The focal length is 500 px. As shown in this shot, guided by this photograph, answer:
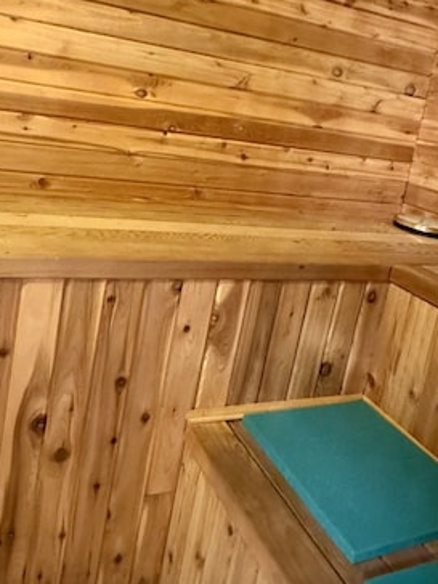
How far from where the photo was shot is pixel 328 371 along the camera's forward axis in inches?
71.6

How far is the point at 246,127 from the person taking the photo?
1.86 m

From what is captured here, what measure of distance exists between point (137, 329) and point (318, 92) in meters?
1.22

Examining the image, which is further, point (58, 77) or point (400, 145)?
point (400, 145)

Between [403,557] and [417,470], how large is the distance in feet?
1.03

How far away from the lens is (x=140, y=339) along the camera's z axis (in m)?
1.45

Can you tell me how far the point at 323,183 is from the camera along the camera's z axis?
6.98 feet

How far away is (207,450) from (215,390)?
17 cm

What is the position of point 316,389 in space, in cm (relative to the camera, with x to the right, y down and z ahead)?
(32, 28, 183)

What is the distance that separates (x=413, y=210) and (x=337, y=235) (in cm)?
63

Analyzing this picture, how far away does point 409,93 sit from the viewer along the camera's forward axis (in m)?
2.14

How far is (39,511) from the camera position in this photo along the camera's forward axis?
1575mm

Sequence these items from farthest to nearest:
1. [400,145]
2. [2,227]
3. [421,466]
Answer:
1. [400,145]
2. [421,466]
3. [2,227]

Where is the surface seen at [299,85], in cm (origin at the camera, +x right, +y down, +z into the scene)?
(32, -84, 188)

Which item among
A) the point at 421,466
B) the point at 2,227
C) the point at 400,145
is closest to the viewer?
the point at 2,227

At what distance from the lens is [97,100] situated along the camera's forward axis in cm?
159

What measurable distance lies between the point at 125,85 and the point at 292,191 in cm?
83

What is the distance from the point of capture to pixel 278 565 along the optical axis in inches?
49.1

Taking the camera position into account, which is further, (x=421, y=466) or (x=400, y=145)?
(x=400, y=145)

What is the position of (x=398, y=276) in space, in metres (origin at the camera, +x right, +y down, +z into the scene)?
(0.60, -0.08, 1.74)

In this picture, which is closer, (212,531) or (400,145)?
(212,531)

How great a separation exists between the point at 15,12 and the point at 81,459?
1.34 meters

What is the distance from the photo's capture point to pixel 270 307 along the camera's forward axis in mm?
1599
